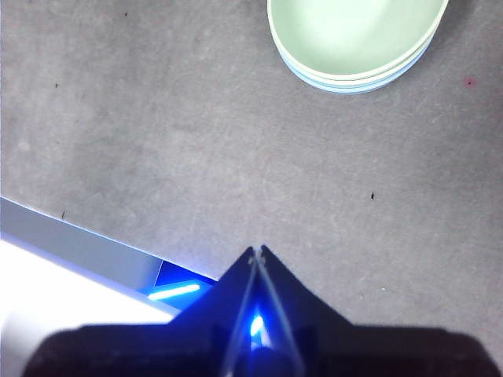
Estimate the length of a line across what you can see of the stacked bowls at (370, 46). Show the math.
Physical size ≈ 11.8 cm
Edges: (276, 46), (427, 46)
Size in pixels = 427 - 276 = 151 px
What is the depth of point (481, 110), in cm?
31.9
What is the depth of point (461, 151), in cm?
32.1
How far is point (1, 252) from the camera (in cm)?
43.8
